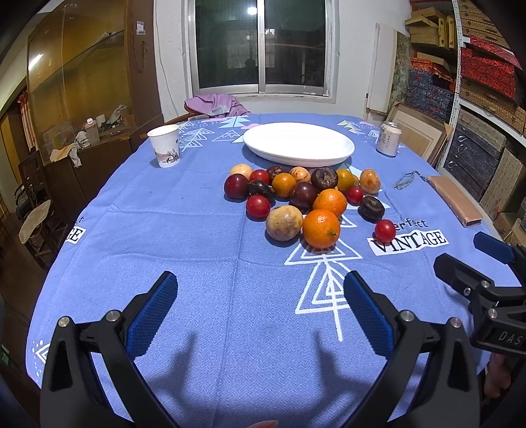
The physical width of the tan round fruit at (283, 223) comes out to 42 mm.
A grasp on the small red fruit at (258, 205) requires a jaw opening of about 32 mm.
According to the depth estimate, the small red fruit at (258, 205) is 266 mm from the camera.
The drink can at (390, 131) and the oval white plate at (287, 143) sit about 284 mm from each other.
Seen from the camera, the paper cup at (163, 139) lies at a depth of 363 mm.
